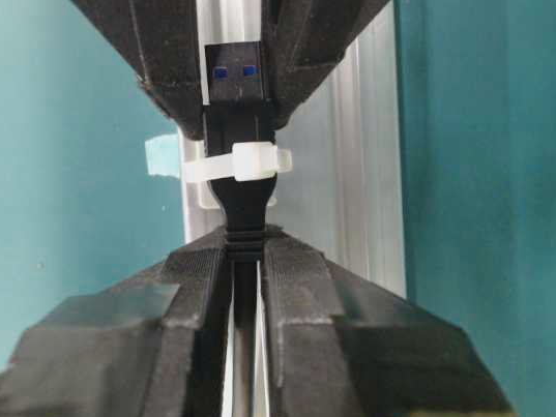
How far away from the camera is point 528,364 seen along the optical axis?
0.222m

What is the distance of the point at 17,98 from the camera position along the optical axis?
0.668 feet

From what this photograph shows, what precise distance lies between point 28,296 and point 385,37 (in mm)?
133

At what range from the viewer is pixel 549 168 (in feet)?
0.718

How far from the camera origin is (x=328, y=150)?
18.9cm

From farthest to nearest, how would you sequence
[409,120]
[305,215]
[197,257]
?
1. [409,120]
2. [305,215]
3. [197,257]

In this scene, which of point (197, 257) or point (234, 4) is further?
point (234, 4)

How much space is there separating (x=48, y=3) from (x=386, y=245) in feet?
0.407

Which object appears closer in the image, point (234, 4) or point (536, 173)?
point (234, 4)

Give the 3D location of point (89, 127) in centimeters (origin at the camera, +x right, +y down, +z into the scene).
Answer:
(-5.8, -2.5, 20.6)

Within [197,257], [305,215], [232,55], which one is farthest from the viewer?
[305,215]

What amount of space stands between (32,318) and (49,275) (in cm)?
1.5

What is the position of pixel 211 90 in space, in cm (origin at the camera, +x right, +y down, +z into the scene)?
(-1.4, -2.5, 14.4)

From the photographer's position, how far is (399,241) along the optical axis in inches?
7.53

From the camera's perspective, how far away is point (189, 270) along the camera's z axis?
0.361ft

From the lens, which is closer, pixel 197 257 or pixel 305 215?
pixel 197 257

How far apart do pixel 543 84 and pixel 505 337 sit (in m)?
0.082

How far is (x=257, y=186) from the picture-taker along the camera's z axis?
14.6cm

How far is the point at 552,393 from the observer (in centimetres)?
22.3

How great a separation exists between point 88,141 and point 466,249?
0.124 metres

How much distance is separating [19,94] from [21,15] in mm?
24

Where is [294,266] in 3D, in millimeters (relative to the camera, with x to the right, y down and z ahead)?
(3, 10, 112)

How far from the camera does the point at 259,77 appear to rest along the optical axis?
144mm
